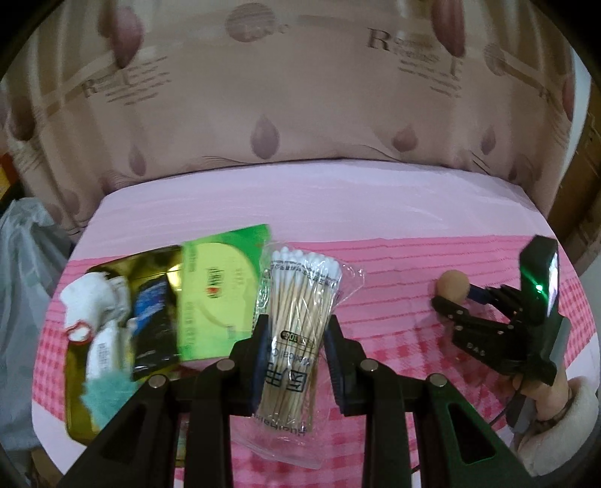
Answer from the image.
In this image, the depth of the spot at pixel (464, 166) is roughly 16.5in.
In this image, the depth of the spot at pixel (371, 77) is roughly 11.3in.
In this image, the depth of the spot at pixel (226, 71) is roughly 10.7in.
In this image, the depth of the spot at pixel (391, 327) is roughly 8.9in.
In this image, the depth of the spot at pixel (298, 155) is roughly 16.0in.
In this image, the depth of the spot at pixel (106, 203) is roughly 15.7in.
